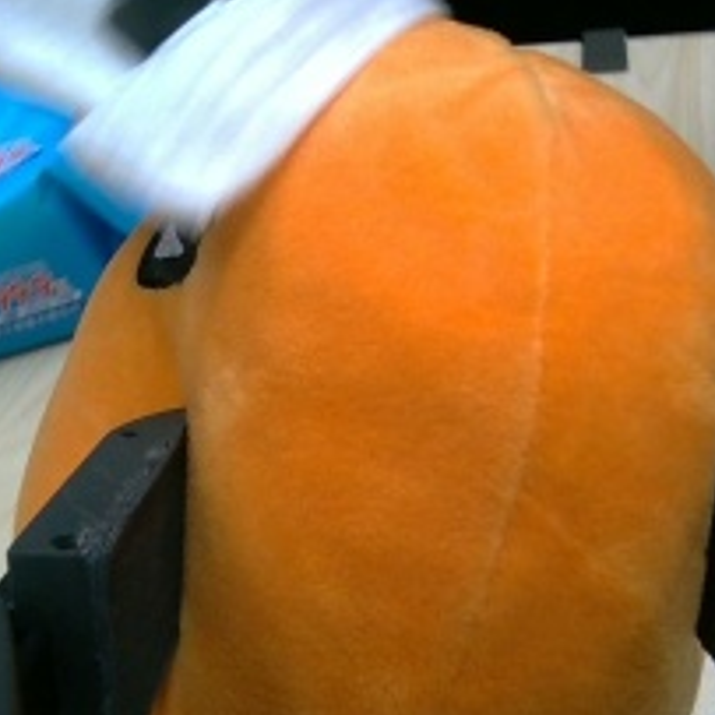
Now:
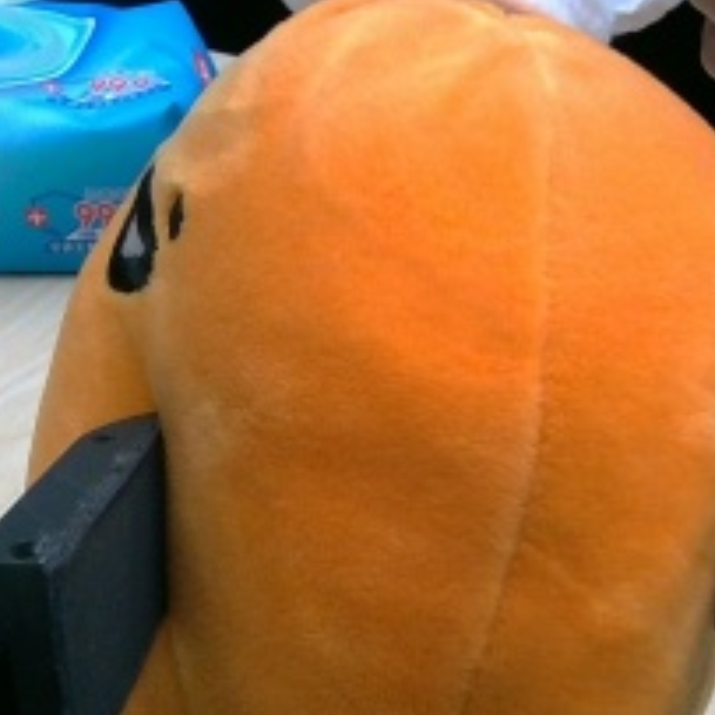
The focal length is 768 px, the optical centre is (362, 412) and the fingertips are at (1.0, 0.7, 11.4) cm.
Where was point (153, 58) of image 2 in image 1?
[27, 122]
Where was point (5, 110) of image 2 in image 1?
out of view
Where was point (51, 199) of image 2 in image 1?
out of view
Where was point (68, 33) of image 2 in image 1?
out of view
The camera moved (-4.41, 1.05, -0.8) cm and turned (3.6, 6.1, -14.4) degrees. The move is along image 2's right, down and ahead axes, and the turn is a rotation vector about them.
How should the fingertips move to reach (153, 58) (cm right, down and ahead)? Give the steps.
Match in image 1: (27, 122)
Lens distortion: small
With the camera's turn undone = (27, 122) rotated by (-3.6, -6.1, 14.4) degrees = (16, 78)
Shift in x = 16 - 153 = -137 px
Pixels from centre = 16 - 362 = -346 px
Depth = (focal length * move right - pixels from centre * move ahead) / shift = (768 * (-4.41) - (-346) * (-0.8)) / (-137) = (-3386.88 - 276.8) / (-137) = -3663.68 / (-137) = 26.7 cm
Right of the camera: about -7.4 cm
Down from the camera: about -12.5 cm
From the fingertips = (right, down, depth) - fingertips = (-7.4, -12.5, 26.7) - (1.0, 0.7, 11.4) = (-8.4, -13.2, 15.3) cm
If I closed now, would that point be between the fingertips? no
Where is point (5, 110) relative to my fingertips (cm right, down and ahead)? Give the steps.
Match in image 1: out of view, so can't triangulate
Depth: about 23.1 cm
Right of the camera: about -10.9 cm
Down from the camera: about -9.2 cm
From the fingertips = (right, down, depth) - fingertips = (-10.9, -9.2, 23.1) - (1.0, 0.7, 11.4) = (-11.9, -9.9, 11.7) cm
If I closed now, would that point be between the fingertips? no
